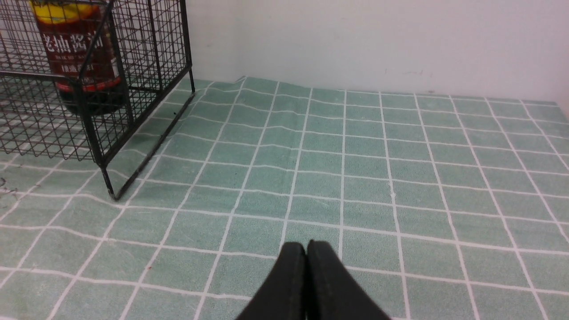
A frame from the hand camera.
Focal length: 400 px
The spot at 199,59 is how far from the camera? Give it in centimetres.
about 56.1 cm

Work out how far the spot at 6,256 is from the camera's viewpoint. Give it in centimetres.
about 30.4 cm

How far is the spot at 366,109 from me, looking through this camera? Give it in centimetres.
about 51.7 cm

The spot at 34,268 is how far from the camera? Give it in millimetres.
about 296 mm

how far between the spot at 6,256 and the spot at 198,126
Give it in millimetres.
about 226 mm

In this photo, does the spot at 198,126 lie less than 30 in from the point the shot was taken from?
yes

